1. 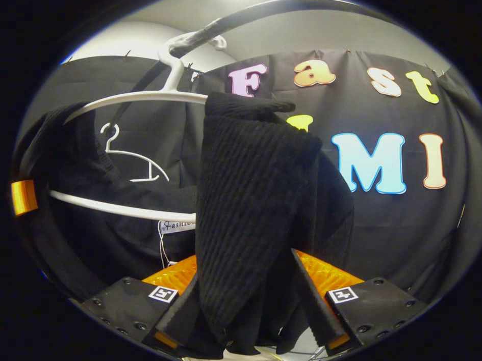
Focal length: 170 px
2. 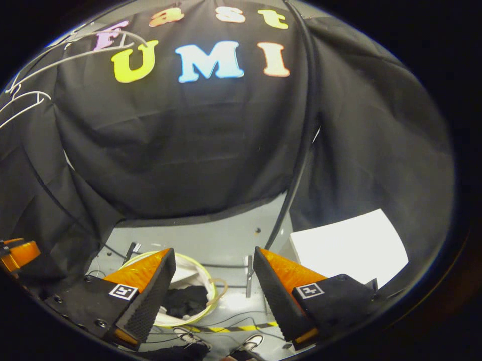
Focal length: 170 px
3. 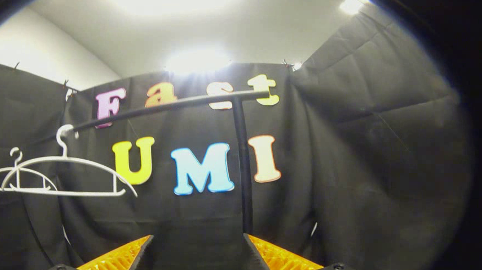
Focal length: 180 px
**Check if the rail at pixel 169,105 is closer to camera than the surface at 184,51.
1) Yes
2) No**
1) Yes

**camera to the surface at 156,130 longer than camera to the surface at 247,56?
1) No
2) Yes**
1) No

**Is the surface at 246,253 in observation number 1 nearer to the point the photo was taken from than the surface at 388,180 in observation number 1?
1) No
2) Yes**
2) Yes

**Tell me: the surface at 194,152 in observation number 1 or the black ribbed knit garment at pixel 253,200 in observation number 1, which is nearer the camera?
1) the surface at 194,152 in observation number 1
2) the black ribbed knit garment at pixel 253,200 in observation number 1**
2) the black ribbed knit garment at pixel 253,200 in observation number 1

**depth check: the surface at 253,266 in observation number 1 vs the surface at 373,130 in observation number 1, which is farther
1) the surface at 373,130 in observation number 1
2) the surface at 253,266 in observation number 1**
1) the surface at 373,130 in observation number 1

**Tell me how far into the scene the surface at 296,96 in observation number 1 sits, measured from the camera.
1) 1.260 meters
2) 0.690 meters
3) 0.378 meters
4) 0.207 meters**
2) 0.690 meters

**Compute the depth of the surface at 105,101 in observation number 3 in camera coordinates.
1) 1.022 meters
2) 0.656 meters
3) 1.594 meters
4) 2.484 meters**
1) 1.022 meters

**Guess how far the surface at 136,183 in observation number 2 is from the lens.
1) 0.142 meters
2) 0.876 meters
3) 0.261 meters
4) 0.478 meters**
2) 0.876 meters

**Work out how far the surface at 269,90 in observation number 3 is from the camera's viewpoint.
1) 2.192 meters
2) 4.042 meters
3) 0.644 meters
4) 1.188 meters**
4) 1.188 meters

